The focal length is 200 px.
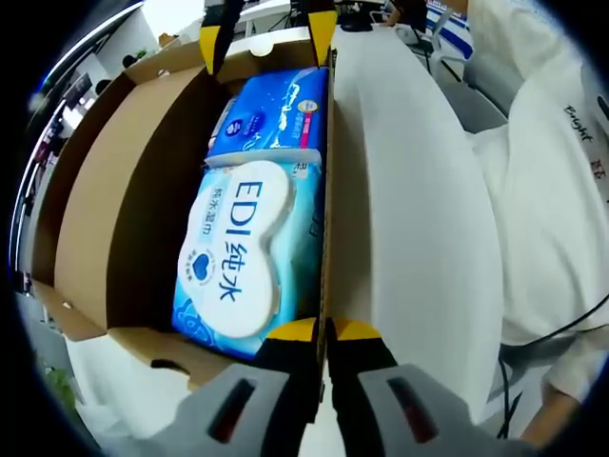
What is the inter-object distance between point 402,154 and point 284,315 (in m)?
0.186

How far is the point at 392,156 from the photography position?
0.615ft

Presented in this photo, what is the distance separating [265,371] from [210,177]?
0.443 feet

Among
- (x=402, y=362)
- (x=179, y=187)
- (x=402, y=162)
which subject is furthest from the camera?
(x=402, y=162)

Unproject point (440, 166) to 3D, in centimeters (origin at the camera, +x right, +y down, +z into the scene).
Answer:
(13.2, -7.2, 18.0)

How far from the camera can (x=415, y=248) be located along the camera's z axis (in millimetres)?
159

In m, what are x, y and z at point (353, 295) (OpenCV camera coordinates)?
(0.028, 0.050, 0.153)

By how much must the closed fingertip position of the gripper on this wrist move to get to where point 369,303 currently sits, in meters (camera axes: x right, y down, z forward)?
(0.044, 0.006, 0.026)

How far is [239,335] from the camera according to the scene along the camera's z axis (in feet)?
0.299

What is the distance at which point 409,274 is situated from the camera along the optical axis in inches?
6.03

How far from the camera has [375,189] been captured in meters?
0.178

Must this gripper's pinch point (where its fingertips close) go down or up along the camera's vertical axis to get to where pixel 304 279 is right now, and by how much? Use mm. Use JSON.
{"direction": "up", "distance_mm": 23}

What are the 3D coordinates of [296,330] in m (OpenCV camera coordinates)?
(-0.010, 0.046, 0.087)

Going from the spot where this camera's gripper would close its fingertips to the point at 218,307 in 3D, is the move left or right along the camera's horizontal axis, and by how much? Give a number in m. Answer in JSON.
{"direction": "left", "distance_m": 0.053}

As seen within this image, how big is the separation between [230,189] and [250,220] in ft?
0.095

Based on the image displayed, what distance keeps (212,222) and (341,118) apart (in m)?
0.184

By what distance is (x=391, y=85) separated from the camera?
8.95 inches

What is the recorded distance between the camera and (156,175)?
128mm

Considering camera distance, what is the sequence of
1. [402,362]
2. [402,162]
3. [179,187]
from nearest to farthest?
[402,362], [179,187], [402,162]

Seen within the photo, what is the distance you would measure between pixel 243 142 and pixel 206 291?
0.109 meters

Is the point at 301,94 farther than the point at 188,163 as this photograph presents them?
No

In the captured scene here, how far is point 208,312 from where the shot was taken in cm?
9.6

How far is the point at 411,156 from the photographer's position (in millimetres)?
186

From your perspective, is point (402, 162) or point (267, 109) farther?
point (402, 162)

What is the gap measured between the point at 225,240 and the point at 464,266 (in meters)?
0.196

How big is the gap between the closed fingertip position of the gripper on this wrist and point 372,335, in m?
0.052

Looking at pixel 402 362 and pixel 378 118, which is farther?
pixel 378 118
